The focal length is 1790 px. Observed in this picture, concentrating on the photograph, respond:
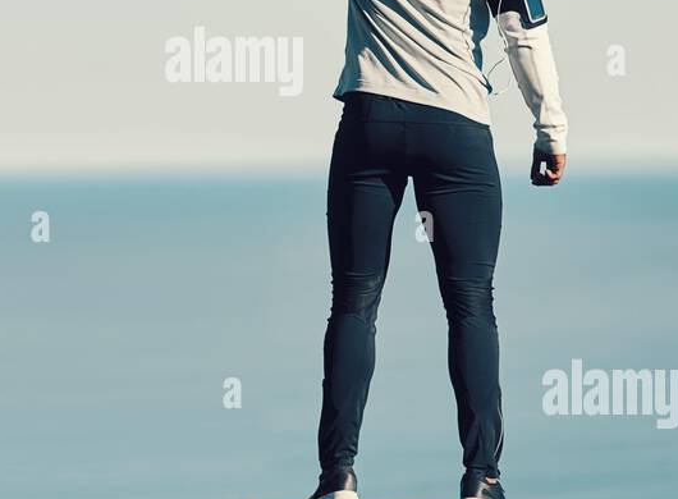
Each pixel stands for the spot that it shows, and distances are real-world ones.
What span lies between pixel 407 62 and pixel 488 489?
171 centimetres

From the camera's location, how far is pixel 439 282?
281 inches

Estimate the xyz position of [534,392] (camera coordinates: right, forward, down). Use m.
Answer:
(7.03, 65.93, 5.12)

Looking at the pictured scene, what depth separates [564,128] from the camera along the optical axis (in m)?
7.03

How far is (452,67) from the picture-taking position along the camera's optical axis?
6.90 metres

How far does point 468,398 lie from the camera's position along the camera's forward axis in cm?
709

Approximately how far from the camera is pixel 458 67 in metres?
6.91

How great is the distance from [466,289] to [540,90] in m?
0.83

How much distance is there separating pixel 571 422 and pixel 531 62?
6471 centimetres

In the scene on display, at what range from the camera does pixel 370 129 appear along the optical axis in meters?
6.87

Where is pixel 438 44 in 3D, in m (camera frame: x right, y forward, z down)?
(0.38, 6.88, -0.79)

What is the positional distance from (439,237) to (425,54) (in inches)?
27.9

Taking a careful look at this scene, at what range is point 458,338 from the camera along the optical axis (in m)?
7.07

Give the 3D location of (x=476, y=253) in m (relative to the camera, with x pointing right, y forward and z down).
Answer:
(0.53, 6.99, 0.02)

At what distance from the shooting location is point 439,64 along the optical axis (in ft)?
22.6

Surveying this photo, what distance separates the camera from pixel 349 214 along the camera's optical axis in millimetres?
6964

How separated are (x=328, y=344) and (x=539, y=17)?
151 cm

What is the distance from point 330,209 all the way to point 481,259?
61 cm
